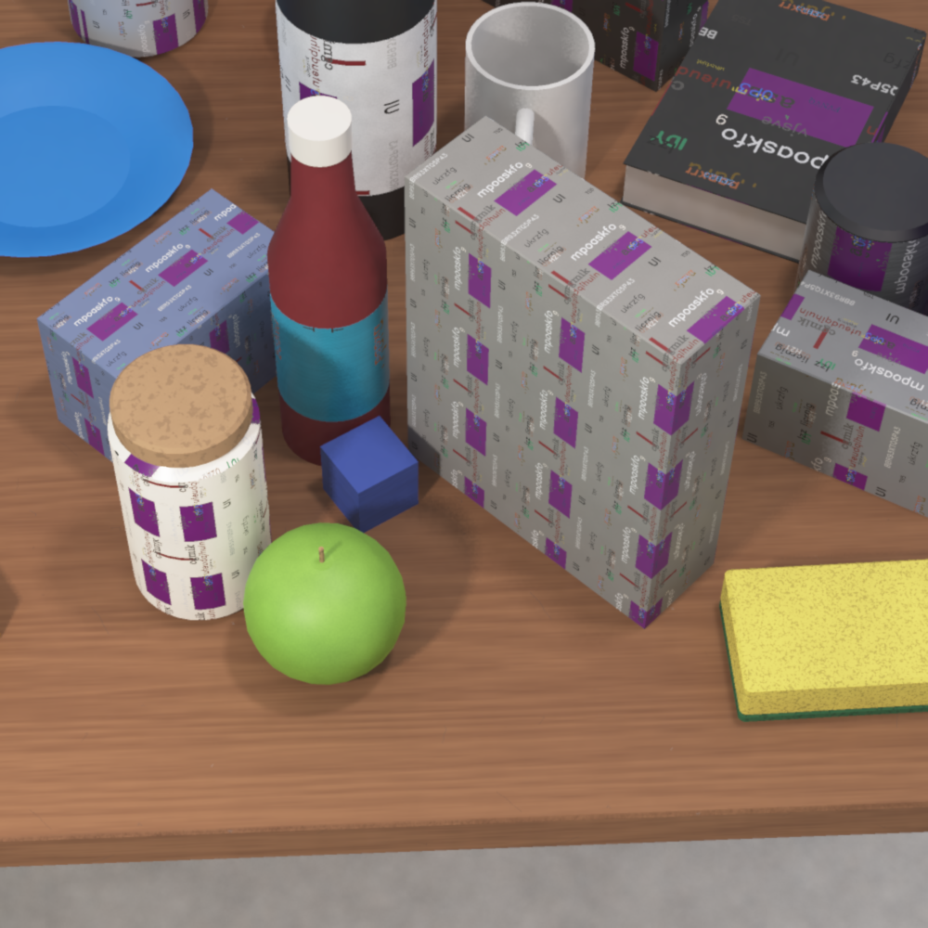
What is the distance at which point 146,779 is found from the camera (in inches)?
43.22

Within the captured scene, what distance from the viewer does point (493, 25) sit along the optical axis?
1.298m

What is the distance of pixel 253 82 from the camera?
1398mm

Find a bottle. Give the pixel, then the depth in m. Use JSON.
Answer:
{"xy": [327, 289], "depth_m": 1.103}

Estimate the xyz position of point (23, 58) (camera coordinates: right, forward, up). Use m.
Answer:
(-0.272, 1.383, 0.250)

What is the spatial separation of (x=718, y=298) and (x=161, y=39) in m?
0.527

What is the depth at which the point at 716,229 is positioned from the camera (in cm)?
132.1

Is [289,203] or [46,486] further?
[46,486]

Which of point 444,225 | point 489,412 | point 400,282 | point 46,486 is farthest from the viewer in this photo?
point 400,282

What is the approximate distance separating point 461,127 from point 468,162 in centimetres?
32.4

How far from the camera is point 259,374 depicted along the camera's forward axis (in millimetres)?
1238

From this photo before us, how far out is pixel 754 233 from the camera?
1310 millimetres

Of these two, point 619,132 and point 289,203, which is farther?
point 619,132

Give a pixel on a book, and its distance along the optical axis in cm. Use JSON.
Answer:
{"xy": [767, 116], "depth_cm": 133.6}

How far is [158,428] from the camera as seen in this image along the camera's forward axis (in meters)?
1.048

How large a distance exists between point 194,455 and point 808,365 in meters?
0.332

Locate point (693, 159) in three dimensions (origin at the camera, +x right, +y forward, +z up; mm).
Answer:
(135, 1313, 179)

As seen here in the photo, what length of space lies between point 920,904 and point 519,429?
114.2cm

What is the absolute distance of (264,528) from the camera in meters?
1.127
